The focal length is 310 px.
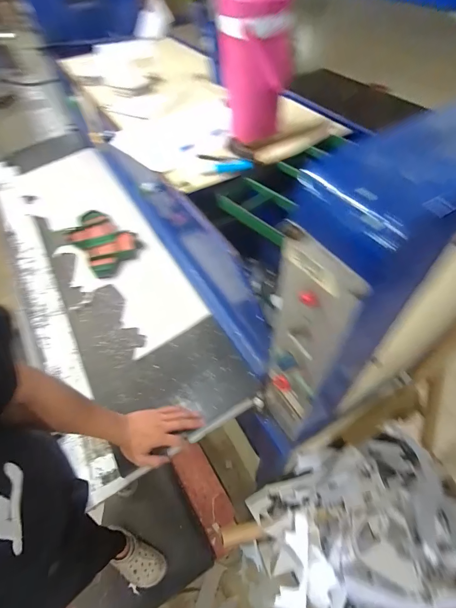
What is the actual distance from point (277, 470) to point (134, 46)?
1669 mm

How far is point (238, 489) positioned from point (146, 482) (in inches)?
16.73

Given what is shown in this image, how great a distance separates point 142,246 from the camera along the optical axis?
1001mm

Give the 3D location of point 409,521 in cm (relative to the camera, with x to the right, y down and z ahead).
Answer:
(59.6, 71.9, 99.5)

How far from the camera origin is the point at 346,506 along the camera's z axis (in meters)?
0.984

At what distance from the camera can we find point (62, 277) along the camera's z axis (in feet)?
3.318

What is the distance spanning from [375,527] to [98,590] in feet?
3.358

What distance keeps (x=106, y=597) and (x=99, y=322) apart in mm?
1069

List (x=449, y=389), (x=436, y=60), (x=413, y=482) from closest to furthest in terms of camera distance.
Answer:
1. (x=436, y=60)
2. (x=413, y=482)
3. (x=449, y=389)

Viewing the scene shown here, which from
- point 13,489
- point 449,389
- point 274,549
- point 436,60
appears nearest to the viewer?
point 13,489

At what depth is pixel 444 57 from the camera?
1.958 ft

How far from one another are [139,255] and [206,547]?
3.815ft

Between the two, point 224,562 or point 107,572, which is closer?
point 107,572

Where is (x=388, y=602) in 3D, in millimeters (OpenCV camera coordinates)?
(454, 849, 844)

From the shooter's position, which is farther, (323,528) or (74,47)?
(74,47)

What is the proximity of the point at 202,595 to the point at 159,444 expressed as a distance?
1.150 metres

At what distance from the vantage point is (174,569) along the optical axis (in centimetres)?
116.4

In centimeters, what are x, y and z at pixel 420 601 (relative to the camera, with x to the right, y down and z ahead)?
(52.8, 81.9, 81.9)

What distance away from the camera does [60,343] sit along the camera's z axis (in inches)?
33.44

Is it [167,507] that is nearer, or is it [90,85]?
[90,85]

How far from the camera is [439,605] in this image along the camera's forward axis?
79.7 cm

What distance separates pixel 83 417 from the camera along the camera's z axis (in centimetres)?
50.8

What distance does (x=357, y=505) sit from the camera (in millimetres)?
983
